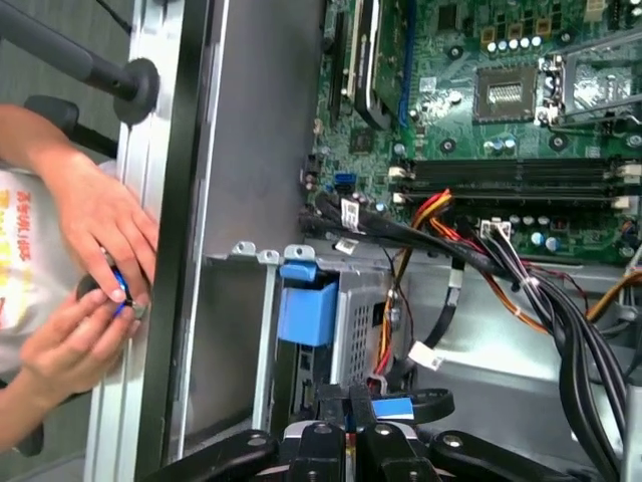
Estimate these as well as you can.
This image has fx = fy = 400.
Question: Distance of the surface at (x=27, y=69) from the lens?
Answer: About 195.2 centimeters.

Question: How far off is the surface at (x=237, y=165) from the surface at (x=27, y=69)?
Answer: About 232.6 centimeters.

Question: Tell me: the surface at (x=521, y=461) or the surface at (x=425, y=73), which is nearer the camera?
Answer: The surface at (x=521, y=461).

